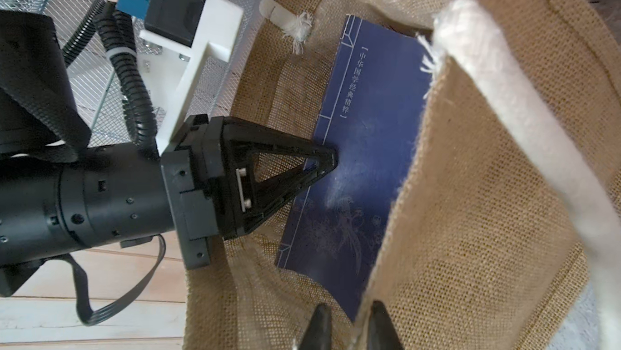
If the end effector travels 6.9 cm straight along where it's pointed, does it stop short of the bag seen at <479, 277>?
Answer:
no
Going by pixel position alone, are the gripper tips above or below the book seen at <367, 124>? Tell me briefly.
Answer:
In the shot, the gripper tips are below the book seen at <367, 124>.
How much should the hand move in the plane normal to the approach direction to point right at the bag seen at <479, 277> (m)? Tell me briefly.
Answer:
You'd move 0.066 m to the right and 0.042 m down.
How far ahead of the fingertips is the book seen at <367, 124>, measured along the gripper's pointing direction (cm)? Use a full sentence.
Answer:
The axial distance from the jaws to the book seen at <367, 124> is 12.0 cm.
